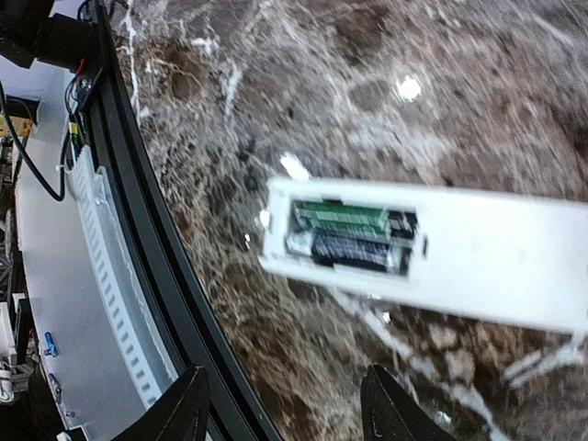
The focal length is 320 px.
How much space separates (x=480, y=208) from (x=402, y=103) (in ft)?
0.176

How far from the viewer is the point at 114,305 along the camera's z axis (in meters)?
0.224

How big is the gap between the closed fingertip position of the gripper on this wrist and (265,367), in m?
0.054

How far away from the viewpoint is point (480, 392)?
0.089 metres

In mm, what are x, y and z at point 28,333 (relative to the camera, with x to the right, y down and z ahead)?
(-574, 250, 512)

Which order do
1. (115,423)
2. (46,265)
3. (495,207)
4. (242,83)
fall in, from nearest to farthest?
(495,207) < (242,83) < (115,423) < (46,265)

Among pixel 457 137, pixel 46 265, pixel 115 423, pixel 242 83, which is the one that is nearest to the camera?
pixel 457 137

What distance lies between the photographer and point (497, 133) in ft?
0.294

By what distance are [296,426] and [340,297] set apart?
0.073 m

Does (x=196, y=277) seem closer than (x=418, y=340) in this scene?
No

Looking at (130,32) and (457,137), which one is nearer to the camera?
(457,137)

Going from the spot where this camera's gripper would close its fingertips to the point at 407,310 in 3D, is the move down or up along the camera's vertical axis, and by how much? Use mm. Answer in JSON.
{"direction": "up", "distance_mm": 19}

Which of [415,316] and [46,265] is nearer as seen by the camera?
[415,316]

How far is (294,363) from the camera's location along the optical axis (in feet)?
0.438

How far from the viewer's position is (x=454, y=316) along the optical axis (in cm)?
9.7

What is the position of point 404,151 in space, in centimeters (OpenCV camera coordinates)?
(4.4, -2.6, 10.9)

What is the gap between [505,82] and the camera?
86mm

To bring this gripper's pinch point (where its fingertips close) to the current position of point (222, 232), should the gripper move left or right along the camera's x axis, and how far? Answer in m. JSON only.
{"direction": "left", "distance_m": 0.033}

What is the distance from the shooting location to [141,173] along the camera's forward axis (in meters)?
0.207

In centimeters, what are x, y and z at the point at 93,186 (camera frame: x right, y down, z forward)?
(-17.7, -3.1, 25.2)

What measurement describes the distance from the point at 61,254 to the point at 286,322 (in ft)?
1.058

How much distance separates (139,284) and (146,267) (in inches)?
0.58

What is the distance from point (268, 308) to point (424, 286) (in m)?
0.078

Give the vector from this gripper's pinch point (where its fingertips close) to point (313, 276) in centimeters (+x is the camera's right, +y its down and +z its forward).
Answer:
(0.9, -3.3, 1.4)

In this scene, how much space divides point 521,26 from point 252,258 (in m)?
0.155

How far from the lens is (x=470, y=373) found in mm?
92

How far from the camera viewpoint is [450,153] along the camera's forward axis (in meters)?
0.100
